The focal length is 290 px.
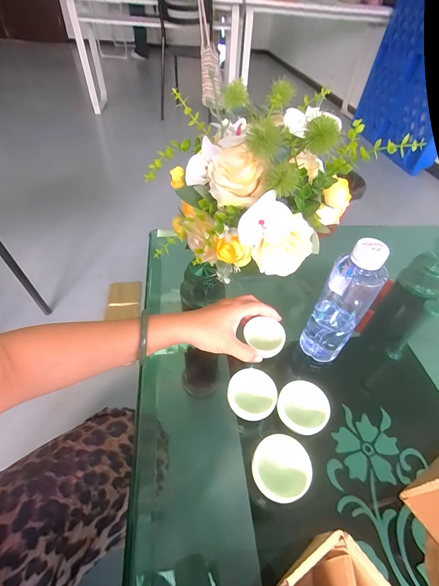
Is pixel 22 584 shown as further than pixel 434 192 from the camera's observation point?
No

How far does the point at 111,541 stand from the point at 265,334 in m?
0.354

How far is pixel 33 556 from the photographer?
340mm

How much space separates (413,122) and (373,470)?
2.642 metres

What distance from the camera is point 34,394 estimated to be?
0.316m

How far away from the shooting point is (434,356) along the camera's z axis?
3.175ft

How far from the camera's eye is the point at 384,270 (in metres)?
0.303

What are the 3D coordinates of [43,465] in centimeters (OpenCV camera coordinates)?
(-23.3, 22.8, 37.9)

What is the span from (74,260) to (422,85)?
105.28 inches

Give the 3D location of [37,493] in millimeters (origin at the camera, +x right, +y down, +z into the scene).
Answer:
(-226, 249, 356)

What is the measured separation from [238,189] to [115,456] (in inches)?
15.14

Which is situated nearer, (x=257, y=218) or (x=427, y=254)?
(x=257, y=218)

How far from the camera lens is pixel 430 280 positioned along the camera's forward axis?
1.981 feet

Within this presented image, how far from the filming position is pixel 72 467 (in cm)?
37.4

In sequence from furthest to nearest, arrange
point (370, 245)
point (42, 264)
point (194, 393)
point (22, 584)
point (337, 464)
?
point (42, 264) > point (194, 393) > point (337, 464) > point (22, 584) > point (370, 245)

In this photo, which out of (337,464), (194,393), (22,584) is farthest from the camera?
(194,393)

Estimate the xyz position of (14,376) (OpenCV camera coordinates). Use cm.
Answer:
(-21.0, 8.5, 29.3)

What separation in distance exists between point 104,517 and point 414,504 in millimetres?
363

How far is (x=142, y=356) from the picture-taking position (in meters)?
0.347

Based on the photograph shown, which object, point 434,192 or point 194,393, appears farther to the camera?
point 434,192

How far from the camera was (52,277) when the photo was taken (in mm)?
1597

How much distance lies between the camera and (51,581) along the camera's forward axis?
0.350 metres

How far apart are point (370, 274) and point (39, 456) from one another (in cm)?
48.6
